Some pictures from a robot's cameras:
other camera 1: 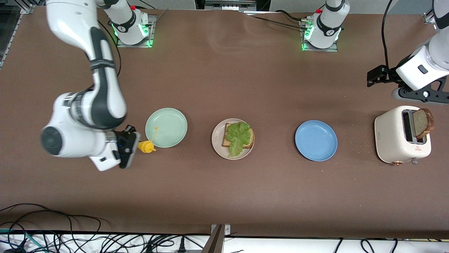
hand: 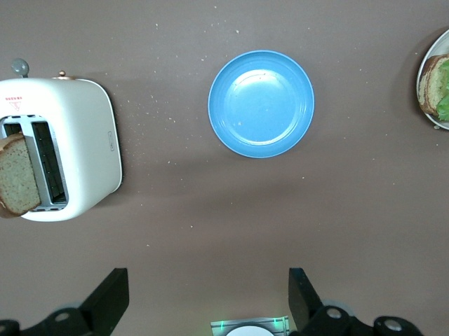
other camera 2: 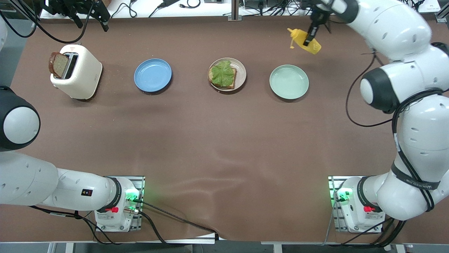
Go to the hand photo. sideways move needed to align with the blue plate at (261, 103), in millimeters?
76 to the right
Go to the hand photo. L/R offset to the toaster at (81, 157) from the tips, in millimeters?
216 to the left
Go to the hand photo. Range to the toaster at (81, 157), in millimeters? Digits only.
419
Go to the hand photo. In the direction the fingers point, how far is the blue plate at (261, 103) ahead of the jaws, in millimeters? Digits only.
375
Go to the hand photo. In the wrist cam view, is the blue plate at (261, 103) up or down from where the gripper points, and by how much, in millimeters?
161 up
